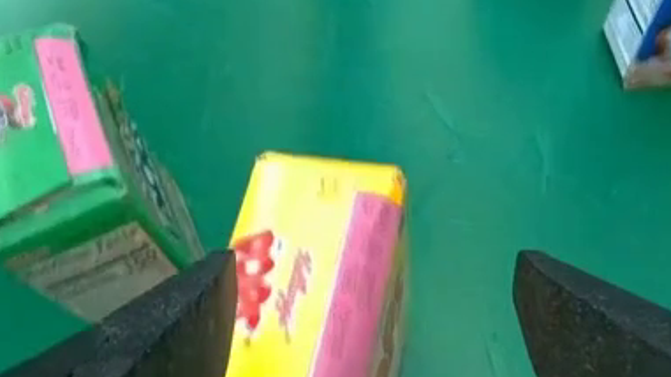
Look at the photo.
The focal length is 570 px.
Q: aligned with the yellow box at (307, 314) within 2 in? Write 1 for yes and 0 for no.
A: 1
